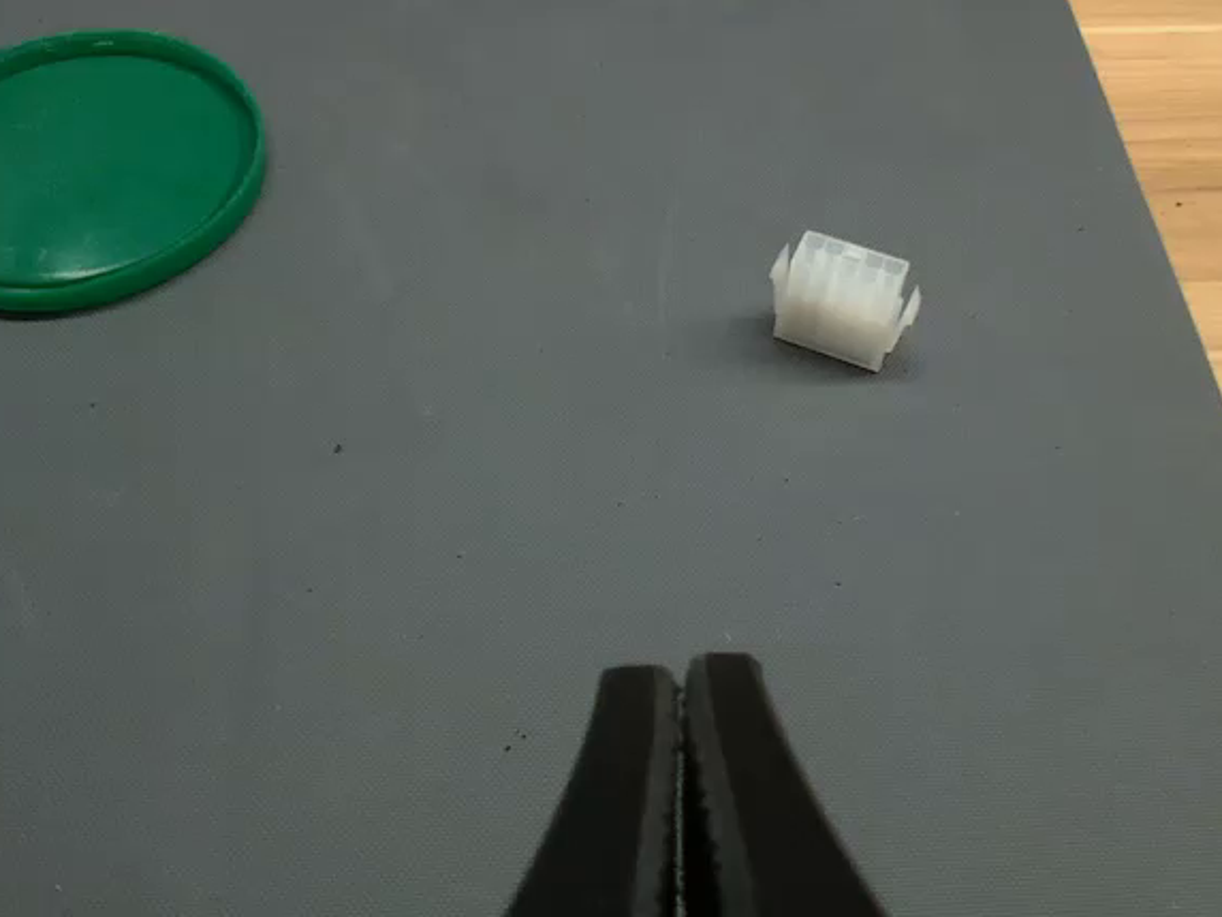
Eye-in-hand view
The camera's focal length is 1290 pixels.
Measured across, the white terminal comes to 31 mm.
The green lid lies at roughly 307 mm from the camera.
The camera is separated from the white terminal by 270 mm.
